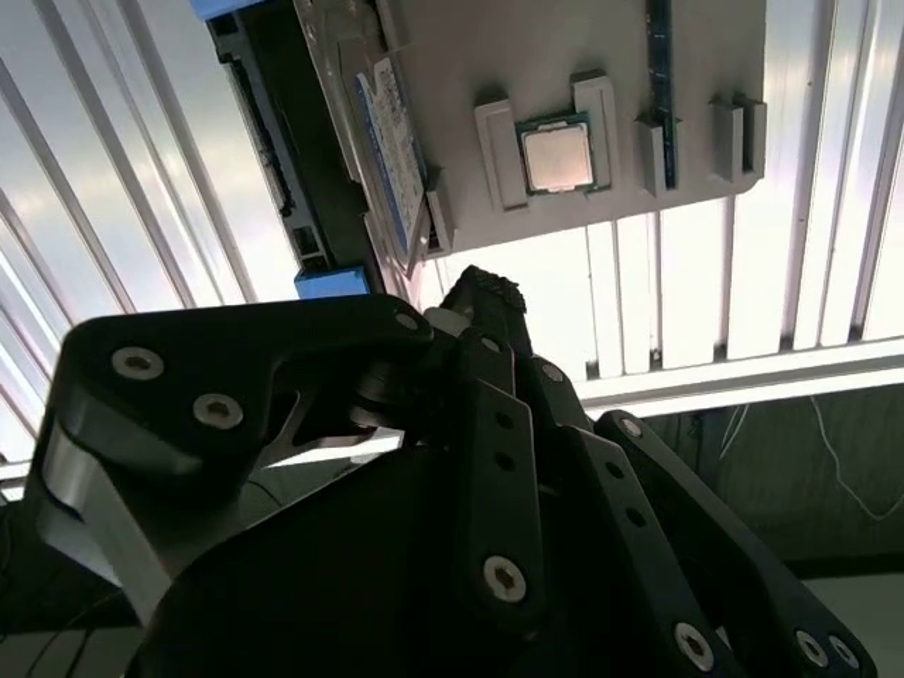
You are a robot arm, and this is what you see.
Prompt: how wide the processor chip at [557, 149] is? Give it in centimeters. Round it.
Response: 3 centimeters

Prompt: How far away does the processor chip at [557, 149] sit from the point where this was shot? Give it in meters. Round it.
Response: 0.28 meters

